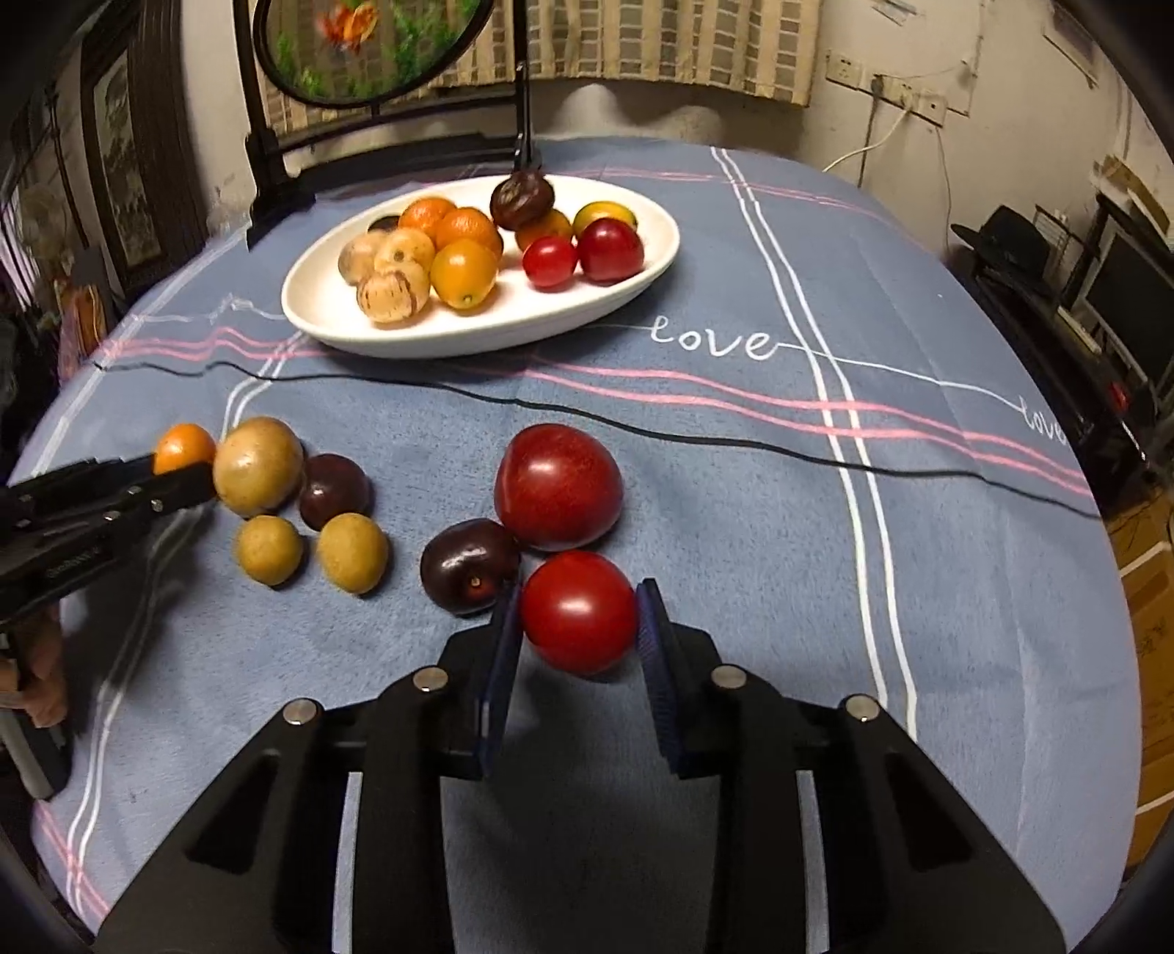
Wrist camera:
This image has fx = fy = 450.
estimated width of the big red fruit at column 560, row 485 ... 3.9 cm
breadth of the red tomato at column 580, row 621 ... 2.9 cm
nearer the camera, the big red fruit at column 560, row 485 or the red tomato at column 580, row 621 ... the red tomato
